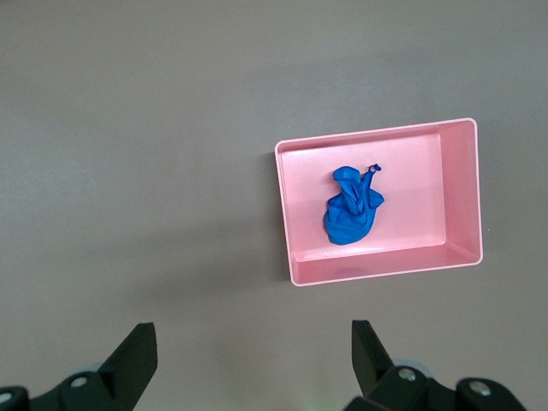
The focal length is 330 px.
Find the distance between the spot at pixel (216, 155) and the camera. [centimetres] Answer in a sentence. The spot at pixel (216, 155) has a depth from the camera of 62.0 cm.
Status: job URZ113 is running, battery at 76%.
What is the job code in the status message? URZ113
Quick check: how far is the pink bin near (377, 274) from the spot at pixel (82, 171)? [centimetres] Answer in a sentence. Taking depth into account, the pink bin near (377, 274) and the spot at pixel (82, 171) are 57.1 cm apart.
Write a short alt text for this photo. A crumpled blue item lies in a pink rectangular tray on a grey surface, with black gripper parts at the bottom edge.
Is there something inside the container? Yes, there is.
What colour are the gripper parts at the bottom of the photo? The gripper parts are black.
